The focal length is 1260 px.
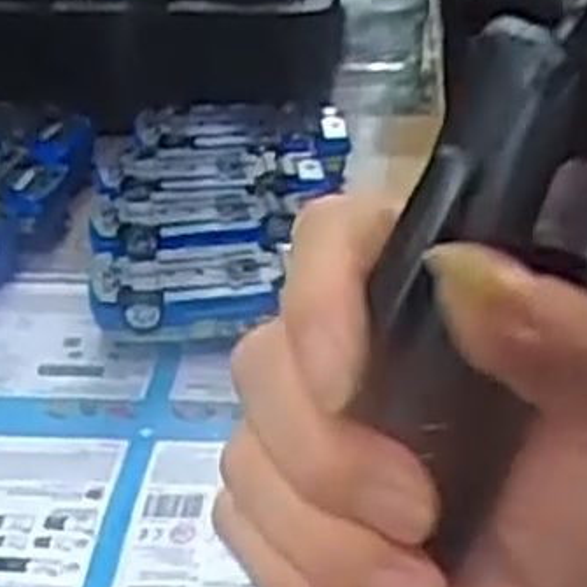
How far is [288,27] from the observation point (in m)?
0.851

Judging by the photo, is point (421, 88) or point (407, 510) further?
point (421, 88)

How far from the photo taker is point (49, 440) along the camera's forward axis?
23.08 inches

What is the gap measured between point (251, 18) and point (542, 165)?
625 millimetres

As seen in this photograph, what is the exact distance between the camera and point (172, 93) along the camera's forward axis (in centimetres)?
96.0

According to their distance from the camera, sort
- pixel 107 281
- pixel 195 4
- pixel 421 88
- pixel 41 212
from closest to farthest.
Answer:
pixel 107 281, pixel 41 212, pixel 195 4, pixel 421 88

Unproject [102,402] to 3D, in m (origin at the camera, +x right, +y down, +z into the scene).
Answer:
(-0.092, 0.053, 0.611)

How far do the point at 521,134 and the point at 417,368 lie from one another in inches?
1.97

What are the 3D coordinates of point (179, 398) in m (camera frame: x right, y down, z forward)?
(-0.055, 0.051, 0.608)

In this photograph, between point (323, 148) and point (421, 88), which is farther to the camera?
point (421, 88)

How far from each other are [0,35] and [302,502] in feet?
2.320

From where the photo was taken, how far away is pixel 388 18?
1092mm

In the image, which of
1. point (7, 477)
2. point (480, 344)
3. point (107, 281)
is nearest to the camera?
point (480, 344)

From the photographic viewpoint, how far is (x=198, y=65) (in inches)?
36.09

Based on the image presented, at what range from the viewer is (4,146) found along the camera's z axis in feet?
2.628

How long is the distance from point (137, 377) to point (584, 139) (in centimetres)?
41.4

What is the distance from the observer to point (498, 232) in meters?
0.239

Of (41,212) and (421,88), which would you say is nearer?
(41,212)

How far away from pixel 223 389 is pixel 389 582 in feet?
1.237

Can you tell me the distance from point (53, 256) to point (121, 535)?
27.5cm

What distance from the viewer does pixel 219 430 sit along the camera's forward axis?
59.0cm

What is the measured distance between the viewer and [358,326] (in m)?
0.238

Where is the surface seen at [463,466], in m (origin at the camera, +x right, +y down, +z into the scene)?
(0.037, 0.037, 0.268)
